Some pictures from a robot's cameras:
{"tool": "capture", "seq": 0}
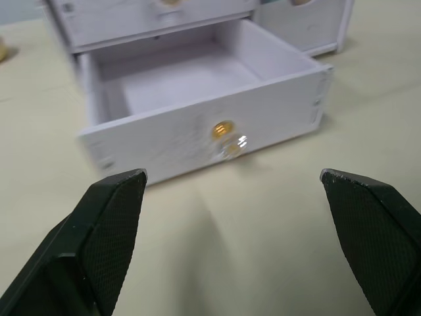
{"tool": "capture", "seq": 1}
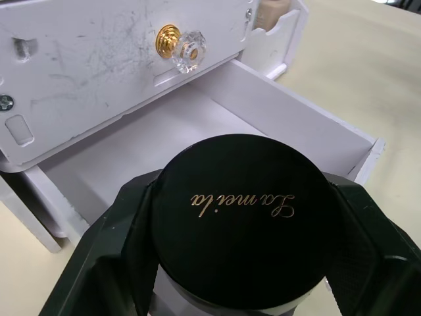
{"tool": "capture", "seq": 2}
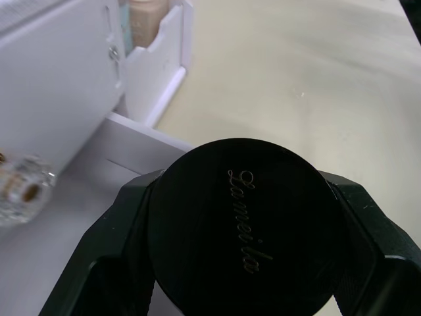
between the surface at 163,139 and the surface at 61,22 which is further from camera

surface at 163,139

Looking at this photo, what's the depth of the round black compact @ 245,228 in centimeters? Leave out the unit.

6.7

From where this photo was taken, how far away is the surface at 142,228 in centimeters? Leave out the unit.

6.6

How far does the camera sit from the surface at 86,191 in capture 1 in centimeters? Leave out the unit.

14.4

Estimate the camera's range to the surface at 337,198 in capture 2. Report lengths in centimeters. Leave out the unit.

6.9

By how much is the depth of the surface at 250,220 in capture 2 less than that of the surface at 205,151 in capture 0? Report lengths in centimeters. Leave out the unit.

9.6

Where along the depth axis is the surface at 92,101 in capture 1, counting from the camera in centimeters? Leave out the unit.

10.9

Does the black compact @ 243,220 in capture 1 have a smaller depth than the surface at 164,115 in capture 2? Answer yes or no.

yes

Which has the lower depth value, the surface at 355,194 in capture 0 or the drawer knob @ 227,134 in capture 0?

surface at 355,194 in capture 0

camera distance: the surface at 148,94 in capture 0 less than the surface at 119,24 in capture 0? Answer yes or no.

no

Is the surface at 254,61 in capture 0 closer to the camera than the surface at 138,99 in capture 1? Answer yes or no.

no

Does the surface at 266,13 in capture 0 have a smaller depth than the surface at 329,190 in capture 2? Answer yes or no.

no

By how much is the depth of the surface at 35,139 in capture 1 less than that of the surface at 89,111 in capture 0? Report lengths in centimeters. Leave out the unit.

5.8

